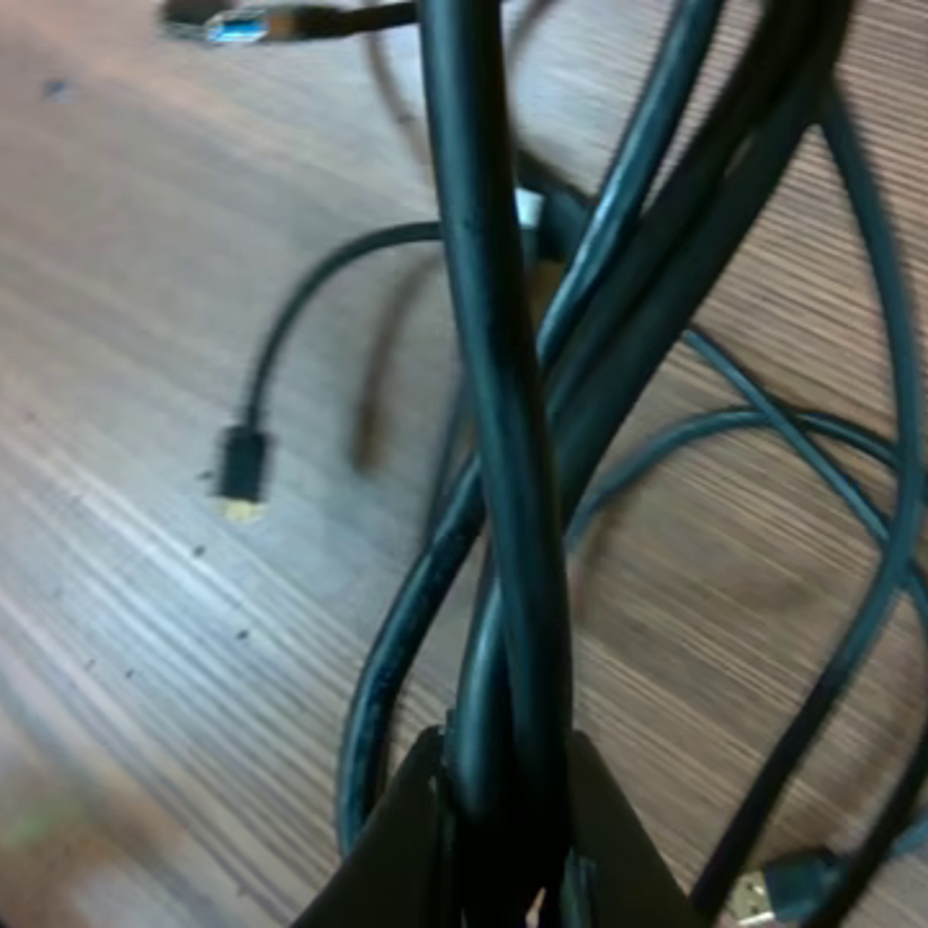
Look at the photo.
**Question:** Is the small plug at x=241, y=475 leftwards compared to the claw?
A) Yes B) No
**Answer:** A

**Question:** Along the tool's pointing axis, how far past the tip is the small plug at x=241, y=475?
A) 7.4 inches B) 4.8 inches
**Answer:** A

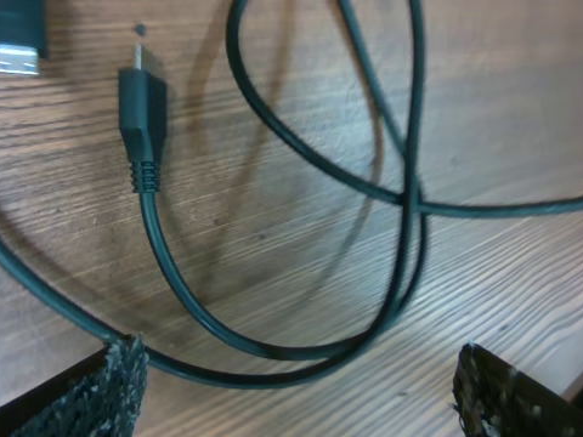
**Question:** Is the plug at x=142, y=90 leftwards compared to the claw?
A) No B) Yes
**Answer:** B

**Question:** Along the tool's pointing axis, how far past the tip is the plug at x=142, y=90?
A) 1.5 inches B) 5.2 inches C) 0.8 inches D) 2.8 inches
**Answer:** D

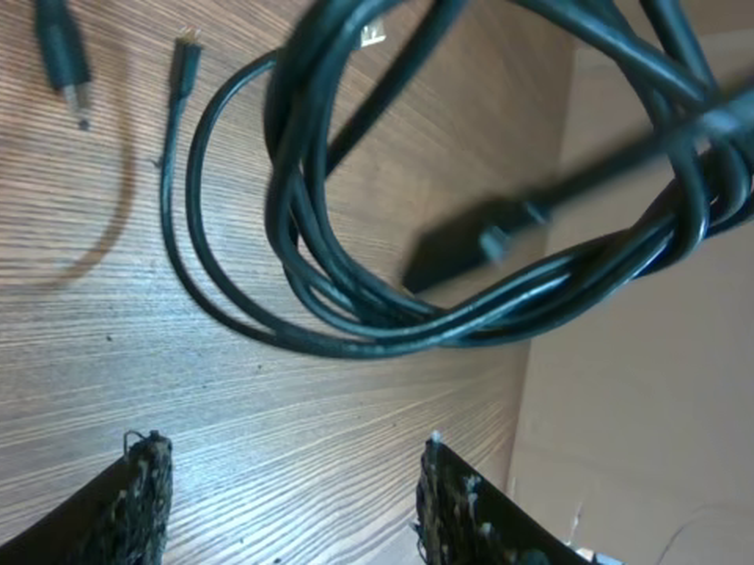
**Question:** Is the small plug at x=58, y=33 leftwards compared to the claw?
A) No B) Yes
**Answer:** B

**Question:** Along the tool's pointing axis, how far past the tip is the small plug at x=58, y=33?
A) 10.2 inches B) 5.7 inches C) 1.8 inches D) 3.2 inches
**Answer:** B

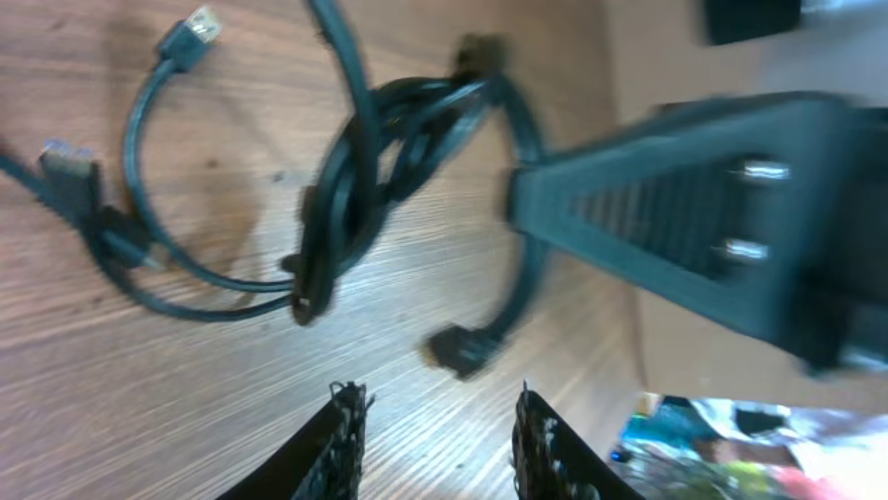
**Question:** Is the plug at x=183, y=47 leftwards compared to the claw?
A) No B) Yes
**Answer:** B

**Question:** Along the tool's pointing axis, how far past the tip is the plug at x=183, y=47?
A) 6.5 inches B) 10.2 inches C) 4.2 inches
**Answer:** A

